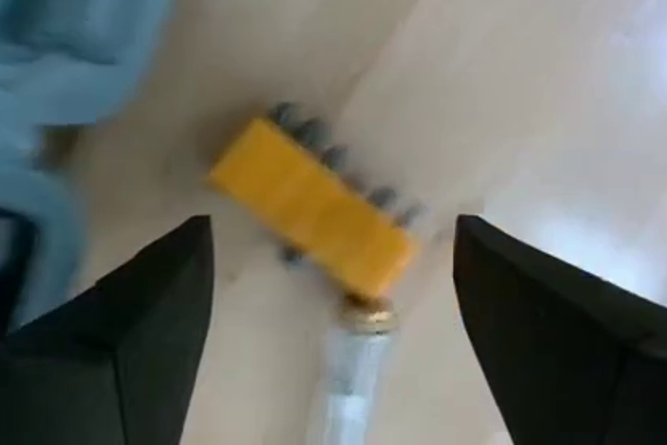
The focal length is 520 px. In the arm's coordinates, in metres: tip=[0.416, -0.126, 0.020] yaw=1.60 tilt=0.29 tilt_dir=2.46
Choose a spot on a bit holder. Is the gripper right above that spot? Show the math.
Bit holder: at (314, 208)
Where the gripper would land: (333, 226)
Gap right in the image ≈ -0.005 m
Gap up in the image ≈ 0.005 m
Image right, in the arm's axes = (cos(yaw), sin(yaw)) = (cos(1.60), sin(1.60)) = (-0.029, 1.000)
Image up, in the arm's axes = (-sin(yaw), cos(yaw)) = (-1.000, -0.029)
Move = gap right × image right + gap up × image up = -0.005 × (-0.029, 1.000) + 0.005 × (-1.000, -0.029) = (-0.005, -0.005) m
Goal = tip + move = (0.416, -0.126) + (-0.005, -0.005) = (0.411, -0.131) m
Distance to move = √((-0.005)² + (-0.005)²) = 0.007 m
Lined up (within 0.02 m)? 0.007 < 0.02, so yes
